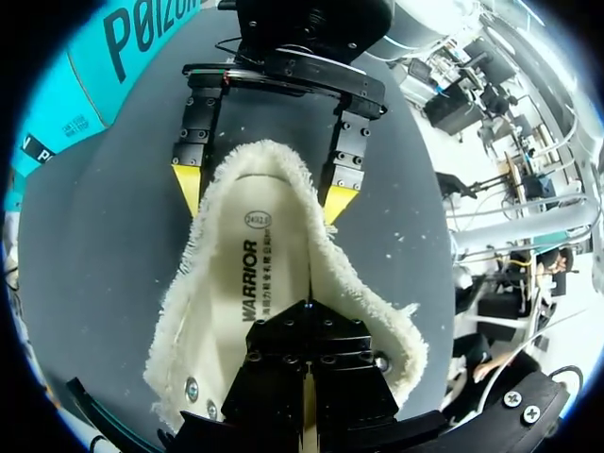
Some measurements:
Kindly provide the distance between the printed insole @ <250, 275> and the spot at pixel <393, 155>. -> About 20.8cm.
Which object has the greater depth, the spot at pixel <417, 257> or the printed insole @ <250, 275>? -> The spot at pixel <417, 257>.
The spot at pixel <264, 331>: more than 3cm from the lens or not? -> Yep.
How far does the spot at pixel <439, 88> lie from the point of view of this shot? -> About 126.1cm.
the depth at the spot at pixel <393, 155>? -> About 21.6cm.
